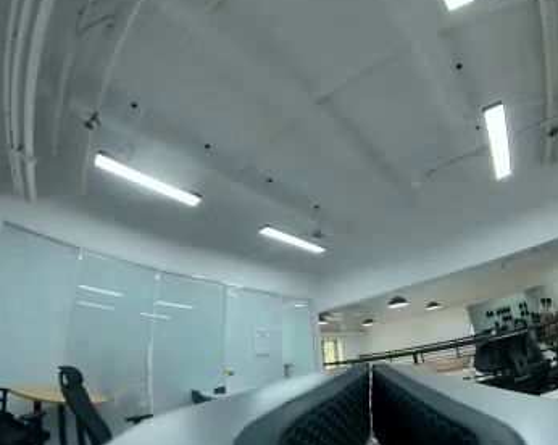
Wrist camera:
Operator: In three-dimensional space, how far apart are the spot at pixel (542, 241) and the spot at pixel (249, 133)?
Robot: approximately 4.38 metres
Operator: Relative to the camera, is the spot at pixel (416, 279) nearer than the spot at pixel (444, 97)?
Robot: no
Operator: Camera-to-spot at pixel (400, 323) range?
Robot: approximately 5.06 metres
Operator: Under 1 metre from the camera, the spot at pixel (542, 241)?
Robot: no
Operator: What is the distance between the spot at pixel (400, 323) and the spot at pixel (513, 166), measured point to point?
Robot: approximately 4.31 metres
